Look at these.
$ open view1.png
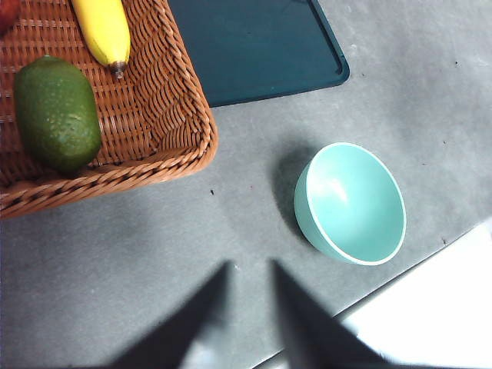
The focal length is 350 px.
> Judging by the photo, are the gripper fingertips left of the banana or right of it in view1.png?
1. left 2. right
2. right
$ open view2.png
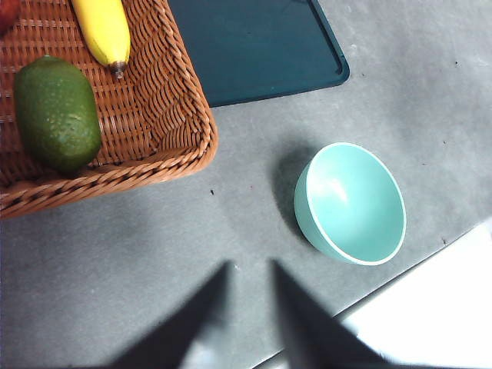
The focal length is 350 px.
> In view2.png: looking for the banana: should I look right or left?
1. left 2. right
1. left
